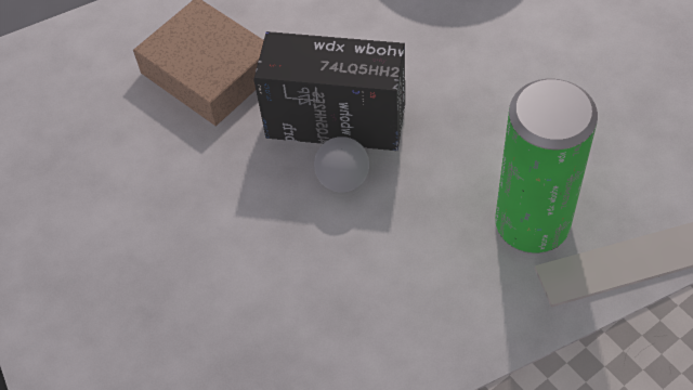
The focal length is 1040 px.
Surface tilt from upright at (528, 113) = 90°
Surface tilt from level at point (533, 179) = 90°
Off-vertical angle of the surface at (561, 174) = 0°
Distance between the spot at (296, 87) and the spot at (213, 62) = 3.8 inches
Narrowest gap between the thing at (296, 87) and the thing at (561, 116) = 3.4 inches
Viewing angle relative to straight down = 33°
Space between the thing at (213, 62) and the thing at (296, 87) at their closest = 0.6 inches
